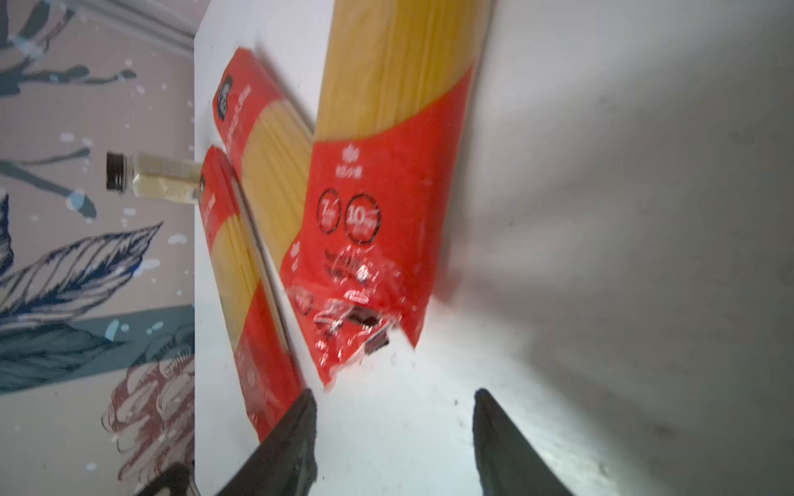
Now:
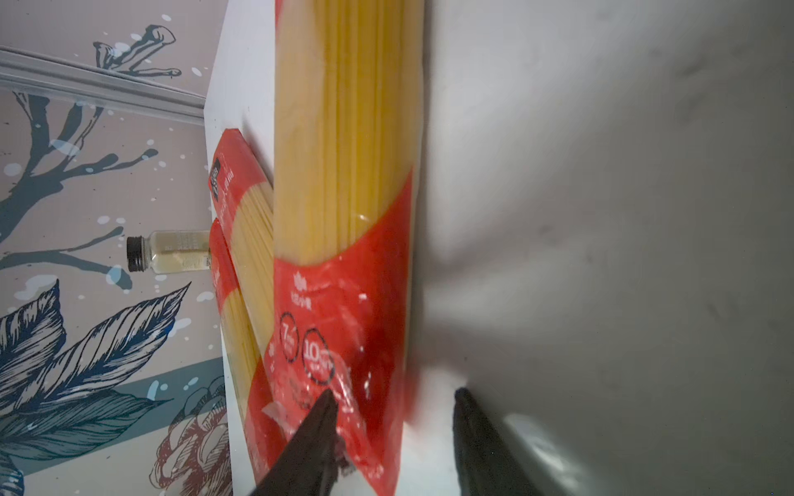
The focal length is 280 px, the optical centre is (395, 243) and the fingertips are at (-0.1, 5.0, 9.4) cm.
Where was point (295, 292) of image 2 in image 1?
[342, 165]
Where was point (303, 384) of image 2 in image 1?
[343, 248]
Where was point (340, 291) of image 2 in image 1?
[397, 155]
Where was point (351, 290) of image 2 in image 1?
[410, 153]
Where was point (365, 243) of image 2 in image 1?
[430, 113]
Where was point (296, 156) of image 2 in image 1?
[361, 39]
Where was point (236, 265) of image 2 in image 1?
[245, 185]
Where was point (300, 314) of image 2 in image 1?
[345, 185]
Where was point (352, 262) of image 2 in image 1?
[415, 128]
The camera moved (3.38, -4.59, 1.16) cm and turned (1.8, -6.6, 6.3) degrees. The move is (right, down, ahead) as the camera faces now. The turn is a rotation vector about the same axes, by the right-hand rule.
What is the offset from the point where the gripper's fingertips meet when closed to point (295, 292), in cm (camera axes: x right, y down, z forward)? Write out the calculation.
Same point in image 1: (342, 165)
Lens distortion: small, but non-square pixels can throw off triangulation
Estimated depth ≈ 11.5 cm
Right of the camera = (x − centre x) × depth / focal length = (295 − 395) × 11.5 / 280 = -4.1 cm
Down from the camera = (y − centre y) × depth / focal length = (292 − 243) × 11.5 / 280 = 2.0 cm
From the fingertips = (right, down, depth) − fingertips = (-4.1, 2.0, 11.5) − (-0.1, 5.0, 9.4) = (-4.0, -3.0, 2.1) cm
Between the fingers? no
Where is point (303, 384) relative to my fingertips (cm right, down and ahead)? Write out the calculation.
Same point in image 1: (343, 248)
Lens distortion: small
Corrected for the turn = (343, 248) rotated by (-1.8, 6.6, -6.3) degrees = (377, 261)
Shift in y = 261 − 384 = -123 px
Pixels from centre = 261 − 243 = 18 px
Depth = (focal length × move down − pixels from centre × move ahead) / shift = (280 × (-4.59) − 18 × 1.16) / (-123) = (-1285.2 − 20.88) / (-123) = -1306.08 / (-123) = 10.6 cm
Right of the camera ≈ -3.5 cm
Down from the camera ≈ 5.1 cm
From the fingertips = (right, down, depth) − fingertips = (-3.5, 5.1, 10.6) − (-0.1, 5.0, 9.4) = (-3.4, 0.1, 1.2) cm
Between the fingers? maybe
